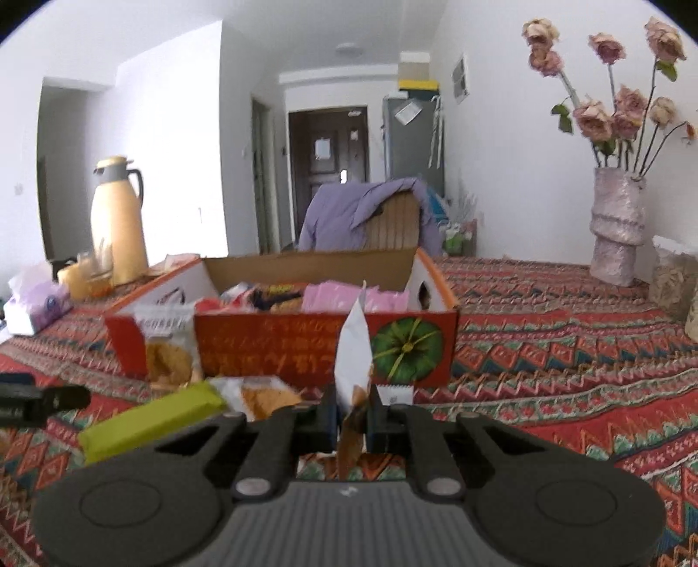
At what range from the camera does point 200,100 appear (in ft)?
7.26

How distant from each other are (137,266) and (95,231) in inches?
5.74

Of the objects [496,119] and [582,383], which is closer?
[582,383]

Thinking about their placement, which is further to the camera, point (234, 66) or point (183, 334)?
point (234, 66)

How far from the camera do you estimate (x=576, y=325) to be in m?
0.34

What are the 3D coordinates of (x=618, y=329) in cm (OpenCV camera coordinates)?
(35.9, 1.9, 32.3)

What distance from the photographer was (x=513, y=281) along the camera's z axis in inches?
20.22

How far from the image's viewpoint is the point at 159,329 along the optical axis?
0.23 m

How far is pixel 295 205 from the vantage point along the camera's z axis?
15.282 feet

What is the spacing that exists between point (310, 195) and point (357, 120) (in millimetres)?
1342

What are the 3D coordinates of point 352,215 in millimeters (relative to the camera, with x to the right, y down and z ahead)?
(10, -384, 1205)

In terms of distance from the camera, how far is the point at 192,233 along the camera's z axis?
8.831 feet

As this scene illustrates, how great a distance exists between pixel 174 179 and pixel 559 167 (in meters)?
2.96

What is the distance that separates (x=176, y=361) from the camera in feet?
0.79

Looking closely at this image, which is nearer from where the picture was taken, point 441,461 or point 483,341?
point 441,461

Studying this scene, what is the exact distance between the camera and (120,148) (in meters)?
2.36

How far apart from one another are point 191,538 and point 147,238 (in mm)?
3434
